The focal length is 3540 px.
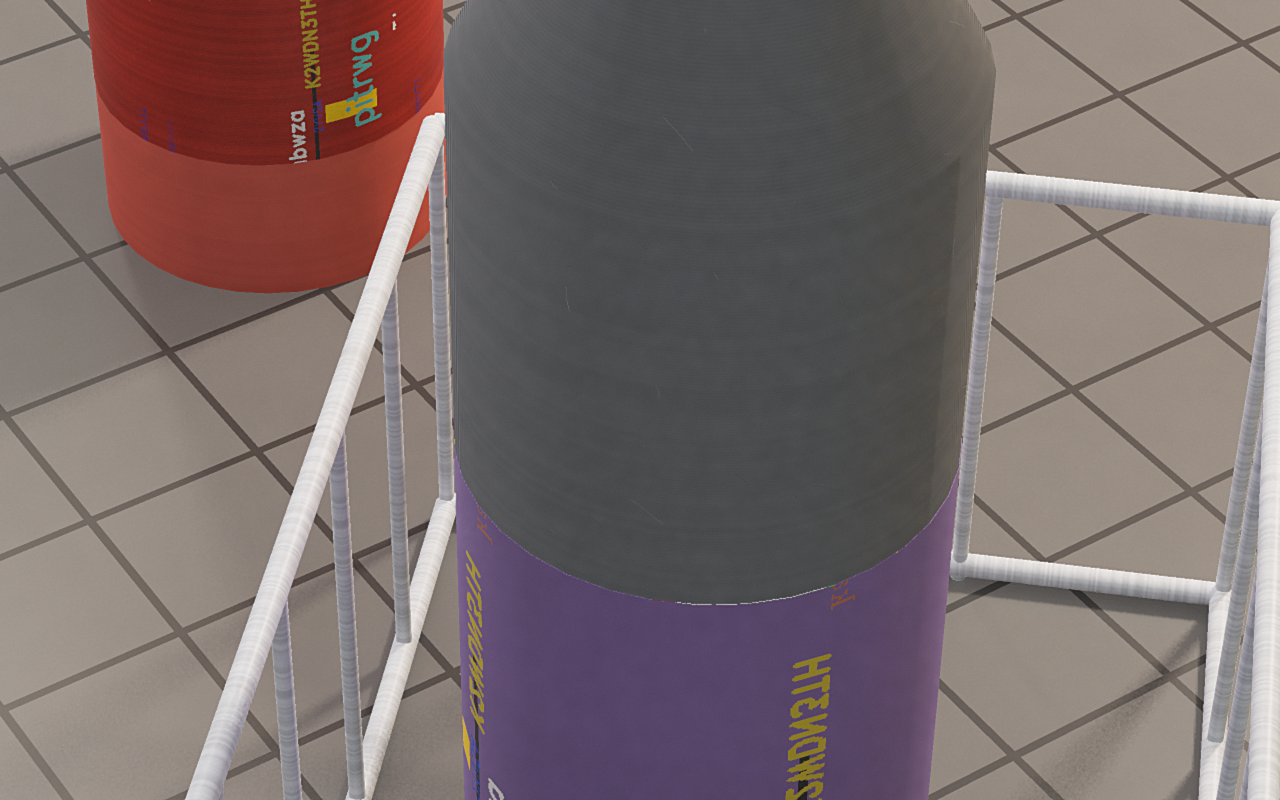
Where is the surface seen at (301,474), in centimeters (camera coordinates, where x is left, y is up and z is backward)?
(6.4, -1.4, -66.4)

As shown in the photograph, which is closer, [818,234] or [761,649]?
[818,234]

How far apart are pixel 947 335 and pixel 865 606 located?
0.052 meters

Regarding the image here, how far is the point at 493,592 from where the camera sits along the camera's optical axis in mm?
606

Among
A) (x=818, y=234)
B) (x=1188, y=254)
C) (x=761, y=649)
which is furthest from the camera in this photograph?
(x=1188, y=254)

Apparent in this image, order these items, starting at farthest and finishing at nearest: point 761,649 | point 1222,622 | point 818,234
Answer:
point 1222,622 > point 761,649 > point 818,234

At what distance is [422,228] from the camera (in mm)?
902

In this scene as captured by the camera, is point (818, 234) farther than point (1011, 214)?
No

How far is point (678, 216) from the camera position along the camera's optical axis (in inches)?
20.86

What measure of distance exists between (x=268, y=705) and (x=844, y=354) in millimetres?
264

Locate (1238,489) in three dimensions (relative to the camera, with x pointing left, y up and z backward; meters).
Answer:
(-0.132, -0.020, -0.779)

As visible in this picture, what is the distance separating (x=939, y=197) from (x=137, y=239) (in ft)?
1.278

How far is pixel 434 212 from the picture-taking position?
0.765m

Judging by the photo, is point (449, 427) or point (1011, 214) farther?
point (1011, 214)

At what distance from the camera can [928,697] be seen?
63.2cm

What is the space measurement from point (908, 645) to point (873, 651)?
0.011m

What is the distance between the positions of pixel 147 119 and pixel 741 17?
1.199 feet

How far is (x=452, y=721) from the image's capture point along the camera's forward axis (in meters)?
0.775

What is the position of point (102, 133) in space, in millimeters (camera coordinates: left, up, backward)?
(136, 67, -893)

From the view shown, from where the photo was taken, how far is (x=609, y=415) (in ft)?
1.831

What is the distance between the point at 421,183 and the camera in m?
0.733

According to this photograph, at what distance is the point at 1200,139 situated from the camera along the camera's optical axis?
0.940 m

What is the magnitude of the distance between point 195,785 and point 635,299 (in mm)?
127
